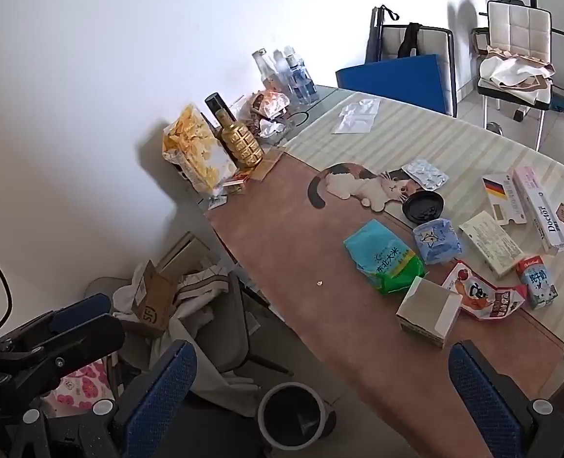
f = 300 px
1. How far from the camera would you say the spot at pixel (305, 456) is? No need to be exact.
Roughly 38 in.
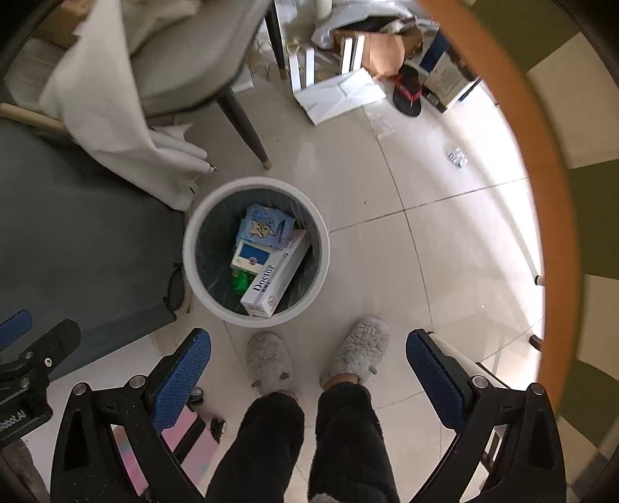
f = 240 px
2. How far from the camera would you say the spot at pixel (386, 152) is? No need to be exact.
Roughly 24 in.
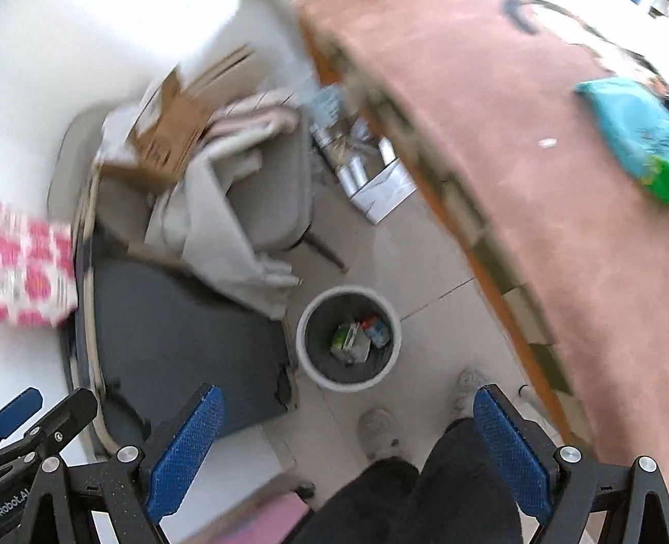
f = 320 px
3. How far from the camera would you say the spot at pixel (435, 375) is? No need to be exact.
Roughly 35 in.
